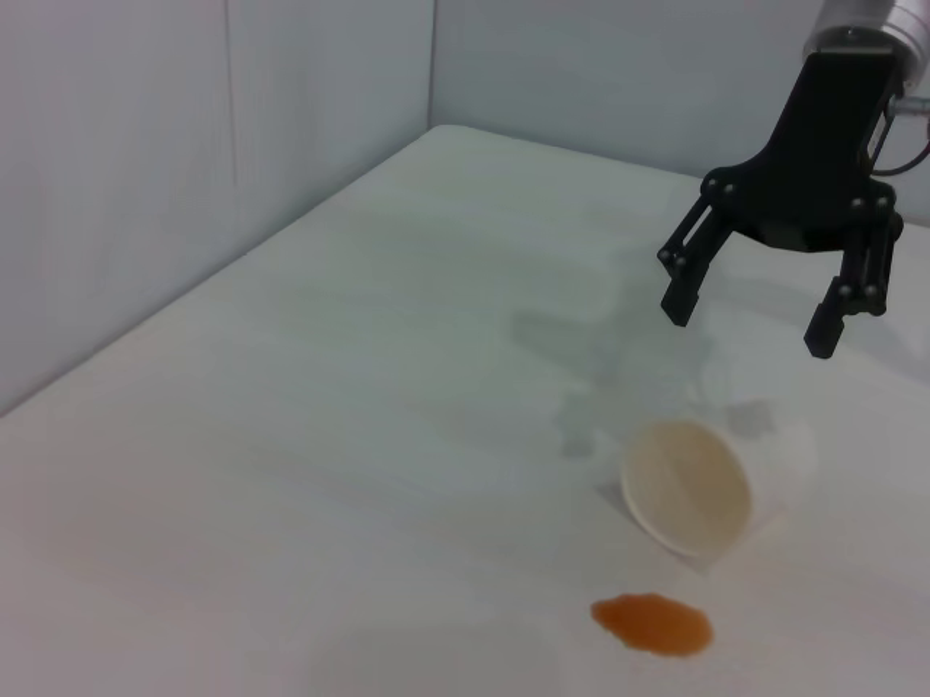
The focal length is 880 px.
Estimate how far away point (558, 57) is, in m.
0.853
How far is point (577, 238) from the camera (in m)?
0.735
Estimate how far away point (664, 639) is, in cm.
39.2
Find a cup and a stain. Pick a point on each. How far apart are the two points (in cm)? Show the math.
Cup: pixel (689, 487), depth ≈ 45.0 cm
Stain: pixel (654, 623), depth ≈ 39.9 cm
Gap across the image ≈ 6.1 cm
Depth gap = 45.0 - 39.9 = 5.1 cm
Total distance = √(gap across the image² + depth gap²) = √(6.1² + 5.1²) = 8.0 cm
